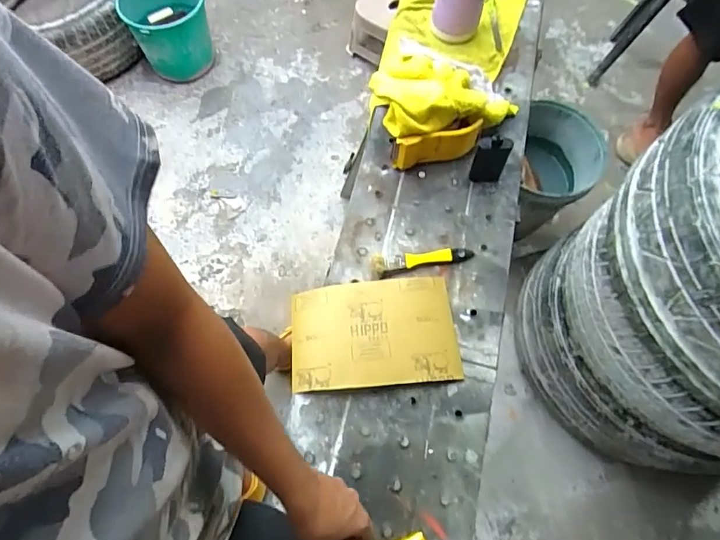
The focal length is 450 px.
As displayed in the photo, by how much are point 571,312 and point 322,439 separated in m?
0.71

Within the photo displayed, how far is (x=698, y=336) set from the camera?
28.31 inches

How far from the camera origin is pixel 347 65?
163.8 cm

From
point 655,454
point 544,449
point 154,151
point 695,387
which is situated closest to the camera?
point 154,151

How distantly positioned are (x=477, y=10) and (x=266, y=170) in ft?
2.83

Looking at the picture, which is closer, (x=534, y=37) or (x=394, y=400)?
(x=394, y=400)

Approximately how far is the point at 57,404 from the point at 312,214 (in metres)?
1.24

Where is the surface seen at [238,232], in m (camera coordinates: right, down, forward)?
(-0.379, -0.117, 1.380)

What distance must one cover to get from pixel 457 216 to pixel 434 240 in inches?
2.06

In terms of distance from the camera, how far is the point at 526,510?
1.19 meters

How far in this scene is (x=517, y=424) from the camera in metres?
1.27

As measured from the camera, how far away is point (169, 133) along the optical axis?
4.825 ft

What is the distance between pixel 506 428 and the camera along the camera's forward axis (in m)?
1.27

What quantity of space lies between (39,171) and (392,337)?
1.601 ft

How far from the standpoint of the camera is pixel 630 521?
1181 mm

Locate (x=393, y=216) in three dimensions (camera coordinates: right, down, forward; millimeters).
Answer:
(49, -81, 685)

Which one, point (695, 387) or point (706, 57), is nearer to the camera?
point (695, 387)

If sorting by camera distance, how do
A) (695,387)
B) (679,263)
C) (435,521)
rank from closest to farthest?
1. (435,521)
2. (679,263)
3. (695,387)

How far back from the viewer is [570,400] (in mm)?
1119

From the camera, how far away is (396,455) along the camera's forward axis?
1.884 feet

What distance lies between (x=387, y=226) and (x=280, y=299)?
73.1 centimetres

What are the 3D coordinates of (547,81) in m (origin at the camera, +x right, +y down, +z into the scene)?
(0.681, -0.694, 1.681)

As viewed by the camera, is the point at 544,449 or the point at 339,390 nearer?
the point at 339,390
